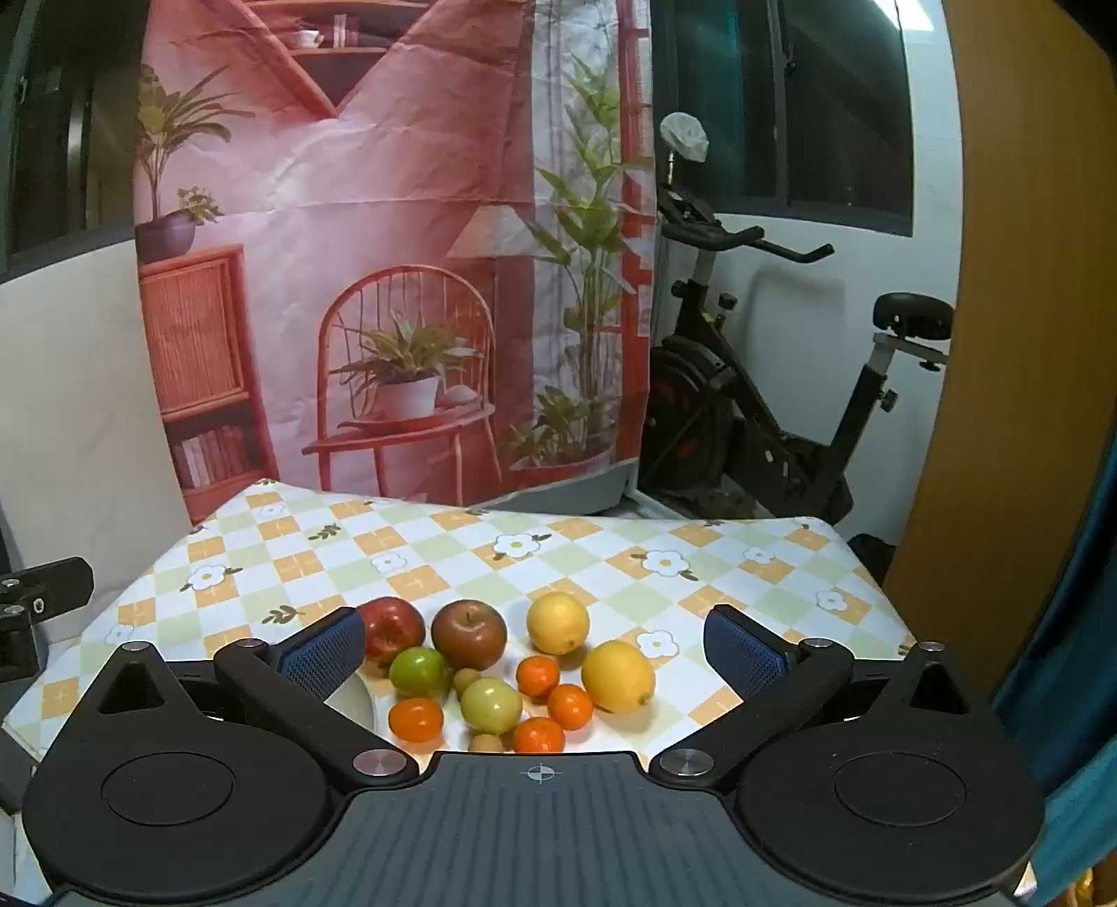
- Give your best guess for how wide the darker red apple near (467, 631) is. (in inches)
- 2.5 in
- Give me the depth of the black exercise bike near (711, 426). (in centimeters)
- 143.5 cm
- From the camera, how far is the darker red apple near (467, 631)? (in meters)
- 0.423 m
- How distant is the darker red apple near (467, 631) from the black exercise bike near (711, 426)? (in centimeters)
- 119.6 cm
